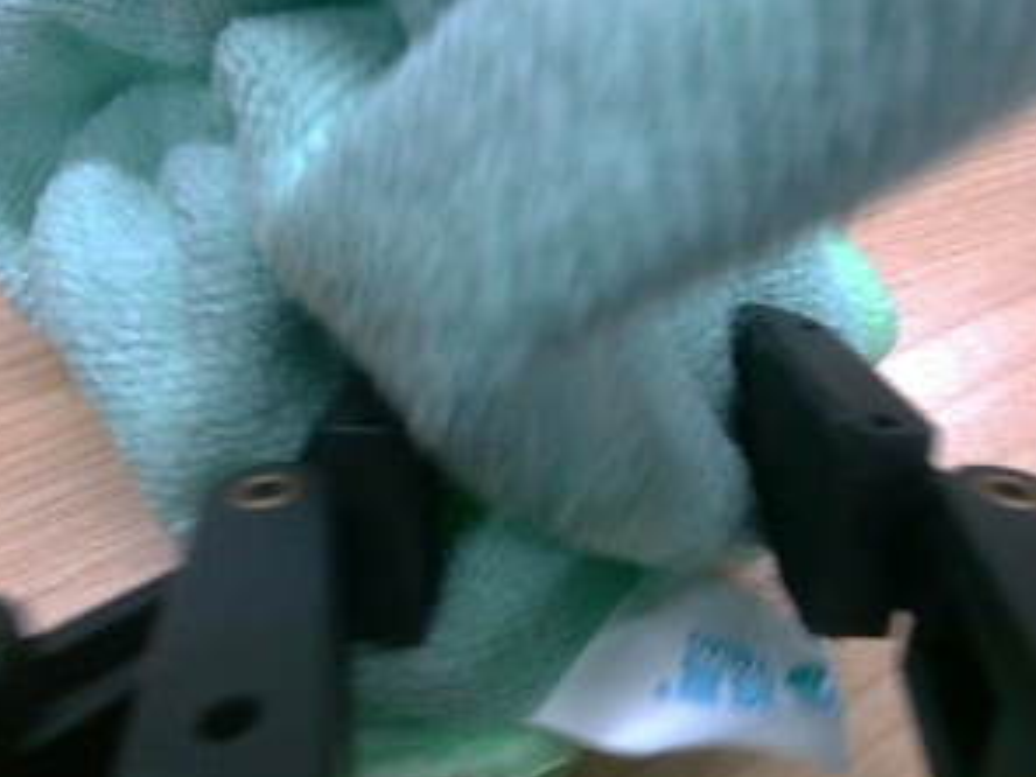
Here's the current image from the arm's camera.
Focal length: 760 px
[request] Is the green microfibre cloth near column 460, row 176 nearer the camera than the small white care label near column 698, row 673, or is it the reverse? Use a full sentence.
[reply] Comparing the green microfibre cloth near column 460, row 176 with the small white care label near column 698, row 673, the nearer to the camera is the green microfibre cloth.
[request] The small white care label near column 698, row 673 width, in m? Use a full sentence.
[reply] The small white care label near column 698, row 673 has a width of 0.018 m.
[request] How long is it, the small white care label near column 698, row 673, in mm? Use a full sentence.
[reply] The actual length of the small white care label near column 698, row 673 is close to 30 mm.
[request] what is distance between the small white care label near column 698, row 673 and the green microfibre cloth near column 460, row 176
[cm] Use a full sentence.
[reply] The 3D distance between the small white care label near column 698, row 673 and the green microfibre cloth near column 460, row 176 comes to 5.8 cm.
